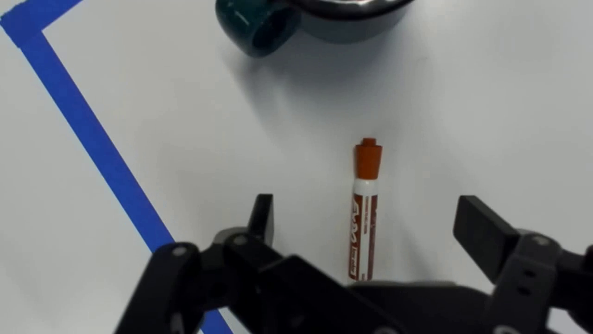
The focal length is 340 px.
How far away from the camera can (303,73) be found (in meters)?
0.243

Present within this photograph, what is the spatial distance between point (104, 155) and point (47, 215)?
0.257 ft

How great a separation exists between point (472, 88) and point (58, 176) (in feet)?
1.073

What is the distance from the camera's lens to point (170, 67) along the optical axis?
254 mm

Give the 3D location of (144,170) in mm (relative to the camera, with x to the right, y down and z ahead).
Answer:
(-123, 1, 271)

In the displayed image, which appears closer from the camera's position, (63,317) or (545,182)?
(545,182)

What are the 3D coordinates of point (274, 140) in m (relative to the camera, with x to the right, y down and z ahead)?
(-0.018, -0.021, 0.254)

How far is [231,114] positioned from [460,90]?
0.533ft

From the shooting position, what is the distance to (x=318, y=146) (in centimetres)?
25.1

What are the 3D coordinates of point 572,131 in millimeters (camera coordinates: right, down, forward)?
(185, -25, 229)

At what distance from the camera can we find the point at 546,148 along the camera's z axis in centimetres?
23.3

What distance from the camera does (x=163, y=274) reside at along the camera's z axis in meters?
0.097

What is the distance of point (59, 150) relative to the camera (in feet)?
0.911

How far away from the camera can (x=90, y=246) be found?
0.290 metres

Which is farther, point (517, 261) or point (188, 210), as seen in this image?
point (188, 210)

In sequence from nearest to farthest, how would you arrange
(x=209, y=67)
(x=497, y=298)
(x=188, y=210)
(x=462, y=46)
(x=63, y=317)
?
(x=497, y=298), (x=462, y=46), (x=209, y=67), (x=188, y=210), (x=63, y=317)

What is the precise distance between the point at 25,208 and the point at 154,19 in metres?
0.197

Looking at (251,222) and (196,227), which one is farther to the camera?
(196,227)

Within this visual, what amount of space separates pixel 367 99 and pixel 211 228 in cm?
15.7

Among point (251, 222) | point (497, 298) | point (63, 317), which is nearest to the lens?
point (497, 298)

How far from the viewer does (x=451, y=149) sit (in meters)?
0.240

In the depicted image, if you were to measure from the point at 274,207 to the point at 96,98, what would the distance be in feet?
0.536

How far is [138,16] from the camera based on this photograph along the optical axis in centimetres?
25.1
